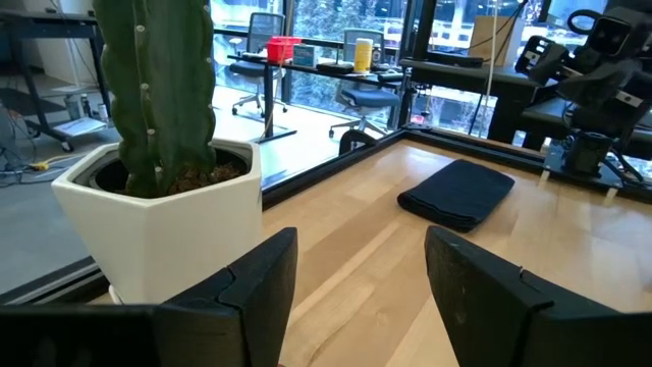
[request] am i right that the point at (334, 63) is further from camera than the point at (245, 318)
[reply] yes
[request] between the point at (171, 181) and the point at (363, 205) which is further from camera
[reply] the point at (363, 205)
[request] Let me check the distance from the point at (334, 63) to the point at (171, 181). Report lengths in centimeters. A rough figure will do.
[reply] roughly 217 centimetres
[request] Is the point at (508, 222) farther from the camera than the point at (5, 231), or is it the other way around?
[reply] the point at (5, 231)
